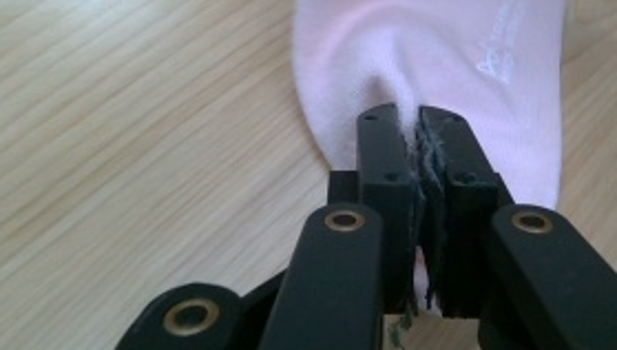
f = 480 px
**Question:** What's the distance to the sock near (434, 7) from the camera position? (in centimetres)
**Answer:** 12.6 cm.

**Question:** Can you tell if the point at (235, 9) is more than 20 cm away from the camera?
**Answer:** No.

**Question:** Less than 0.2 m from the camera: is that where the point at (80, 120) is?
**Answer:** Yes.

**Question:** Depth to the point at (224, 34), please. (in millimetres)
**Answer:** 140 mm.

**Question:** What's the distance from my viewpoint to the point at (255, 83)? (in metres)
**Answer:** 0.132 m.

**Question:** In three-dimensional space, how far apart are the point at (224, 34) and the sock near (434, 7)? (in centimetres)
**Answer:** 6.0 cm.

